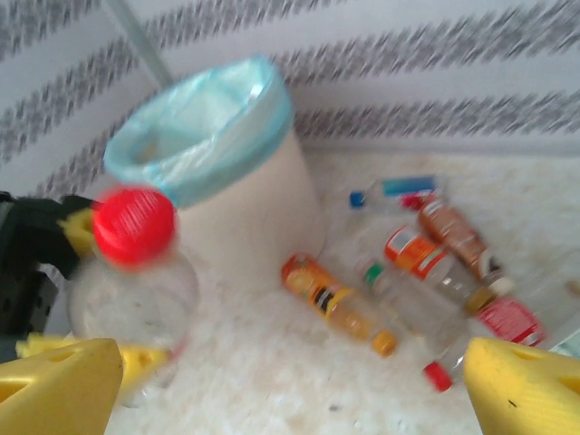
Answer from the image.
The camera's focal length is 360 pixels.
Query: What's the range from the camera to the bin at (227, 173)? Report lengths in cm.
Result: 43.3 centimetres
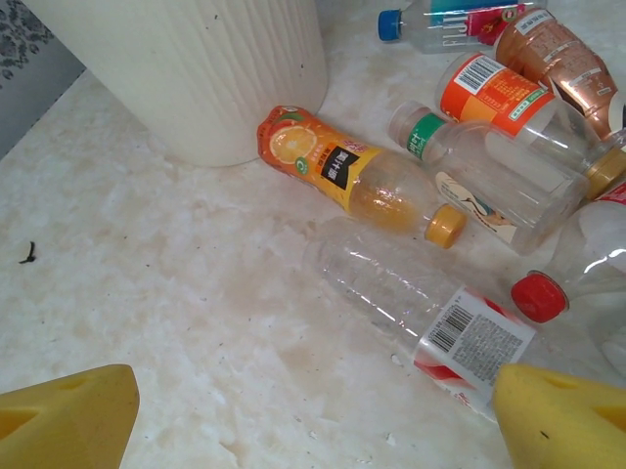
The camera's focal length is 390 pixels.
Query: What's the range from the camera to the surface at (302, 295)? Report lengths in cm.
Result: 33.0 centimetres
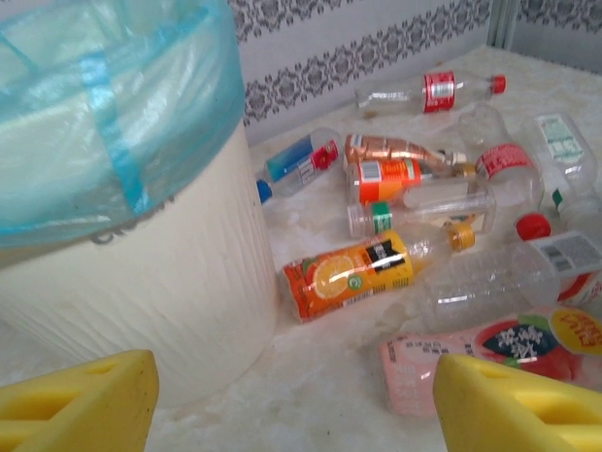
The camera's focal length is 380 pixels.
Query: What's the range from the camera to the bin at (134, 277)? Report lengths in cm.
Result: 22.9 centimetres
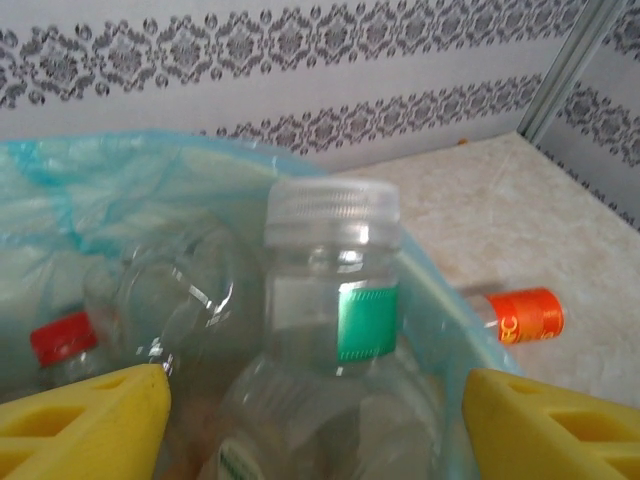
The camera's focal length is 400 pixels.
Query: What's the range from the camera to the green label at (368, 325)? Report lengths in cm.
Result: 10.7 centimetres
